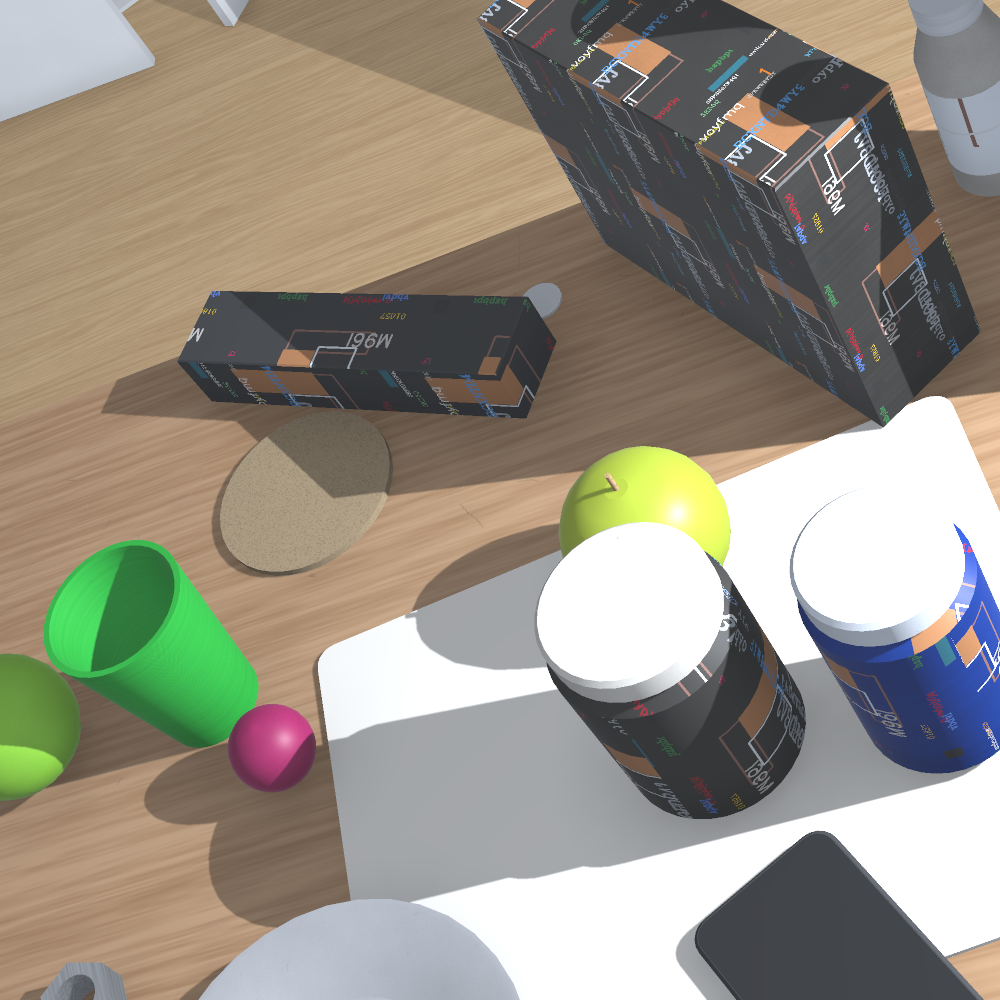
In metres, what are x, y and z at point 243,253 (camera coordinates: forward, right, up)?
(2.265, -0.288, 0.276)

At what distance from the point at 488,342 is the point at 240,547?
16.5 cm

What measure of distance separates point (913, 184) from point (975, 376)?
110 mm

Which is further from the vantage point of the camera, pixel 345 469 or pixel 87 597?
pixel 345 469

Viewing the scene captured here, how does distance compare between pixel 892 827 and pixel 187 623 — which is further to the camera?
pixel 187 623

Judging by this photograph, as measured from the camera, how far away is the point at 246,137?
2381 mm

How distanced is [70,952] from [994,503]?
0.458 m

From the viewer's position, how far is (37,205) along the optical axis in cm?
247.8

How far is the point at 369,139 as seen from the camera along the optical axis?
2285 millimetres

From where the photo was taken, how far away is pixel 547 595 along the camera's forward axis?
2.531ft

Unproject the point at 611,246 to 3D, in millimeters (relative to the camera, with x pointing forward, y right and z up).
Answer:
(1021, 56, 128)

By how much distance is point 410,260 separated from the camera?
214.5 cm

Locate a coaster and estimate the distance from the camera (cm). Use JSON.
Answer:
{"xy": [306, 493], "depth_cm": 101.5}

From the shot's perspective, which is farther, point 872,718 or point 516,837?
point 516,837

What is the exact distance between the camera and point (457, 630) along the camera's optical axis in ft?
3.048

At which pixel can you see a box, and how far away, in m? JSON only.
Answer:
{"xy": [748, 182], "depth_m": 0.790}

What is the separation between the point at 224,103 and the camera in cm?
243.7

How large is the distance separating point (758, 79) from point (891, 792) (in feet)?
0.947

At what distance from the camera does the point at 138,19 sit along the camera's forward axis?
2.615m
